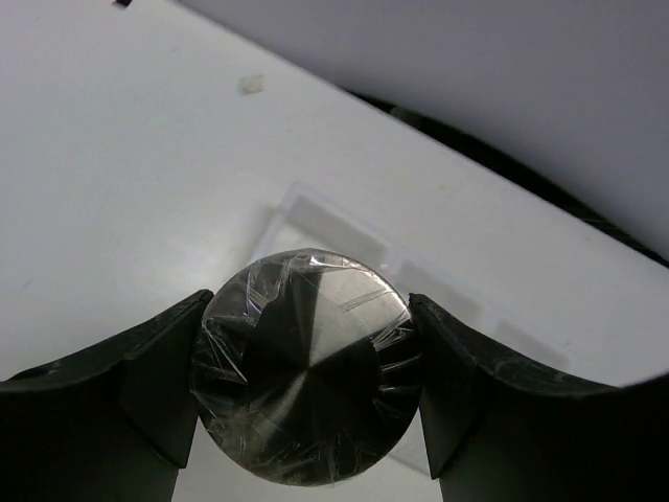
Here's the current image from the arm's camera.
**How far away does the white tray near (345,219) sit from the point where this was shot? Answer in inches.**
19 inches.

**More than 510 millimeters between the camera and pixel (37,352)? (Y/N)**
N.

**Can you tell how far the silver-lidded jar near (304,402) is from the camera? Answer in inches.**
4 inches.

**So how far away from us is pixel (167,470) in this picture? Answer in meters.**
0.11 meters.

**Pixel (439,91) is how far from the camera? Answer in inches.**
20 inches.

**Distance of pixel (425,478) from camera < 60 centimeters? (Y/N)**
Y.

